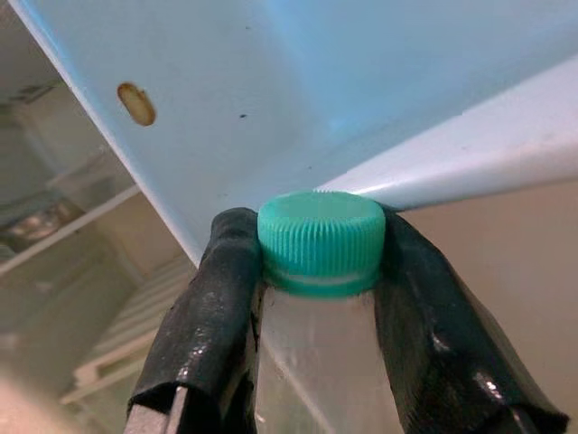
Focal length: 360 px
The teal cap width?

roughly 0.027 meters

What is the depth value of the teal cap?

roughly 0.073 meters

